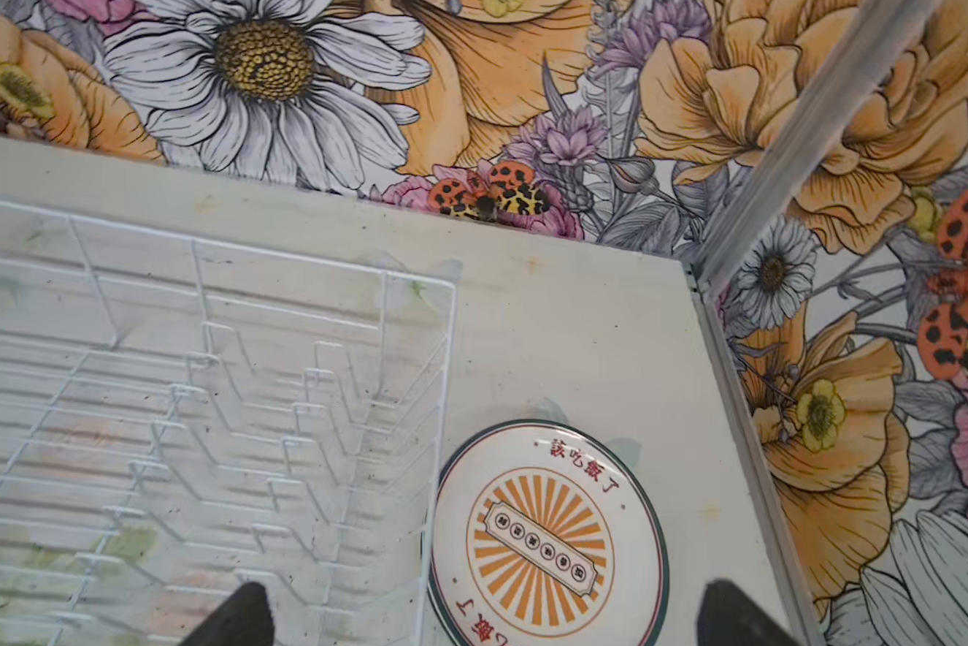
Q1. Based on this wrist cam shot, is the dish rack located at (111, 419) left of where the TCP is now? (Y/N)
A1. Y.

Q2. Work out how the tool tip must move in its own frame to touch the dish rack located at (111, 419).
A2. Left by 0.290 m, down by 0.146 m, forward by 0.256 m.

